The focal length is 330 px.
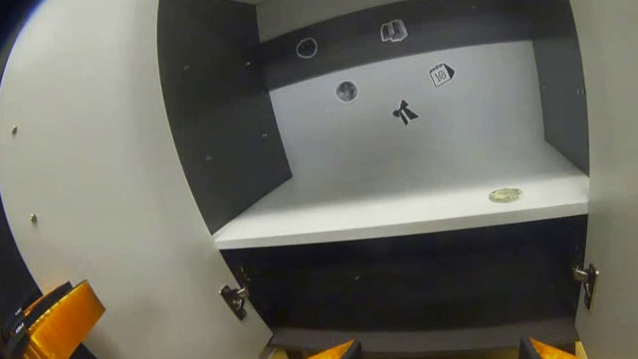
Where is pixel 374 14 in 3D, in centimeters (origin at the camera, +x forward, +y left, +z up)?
(50.2, -6.9, 34.0)

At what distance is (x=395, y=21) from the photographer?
492 mm

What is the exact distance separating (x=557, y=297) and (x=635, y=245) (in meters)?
0.229

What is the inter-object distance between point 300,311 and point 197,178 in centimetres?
28.3

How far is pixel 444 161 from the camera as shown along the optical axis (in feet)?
1.534

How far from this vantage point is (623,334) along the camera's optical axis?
0.129 meters

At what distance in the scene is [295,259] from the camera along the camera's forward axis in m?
0.591

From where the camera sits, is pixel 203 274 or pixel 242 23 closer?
pixel 203 274

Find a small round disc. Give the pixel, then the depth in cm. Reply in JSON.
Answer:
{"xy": [505, 196], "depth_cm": 27.2}

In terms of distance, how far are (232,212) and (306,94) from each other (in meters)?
0.284

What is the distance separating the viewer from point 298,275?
58.0 centimetres

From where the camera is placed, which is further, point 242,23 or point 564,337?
point 242,23

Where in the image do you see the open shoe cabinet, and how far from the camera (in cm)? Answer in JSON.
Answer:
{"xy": [397, 211], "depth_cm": 32.1}

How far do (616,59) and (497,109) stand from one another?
35.2cm

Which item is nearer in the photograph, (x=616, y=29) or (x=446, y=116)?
(x=616, y=29)

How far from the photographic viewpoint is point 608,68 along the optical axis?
145 millimetres

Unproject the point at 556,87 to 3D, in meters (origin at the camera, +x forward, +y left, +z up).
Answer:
(0.319, -0.298, 0.155)

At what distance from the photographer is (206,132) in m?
0.462

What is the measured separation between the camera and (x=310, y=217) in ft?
1.268
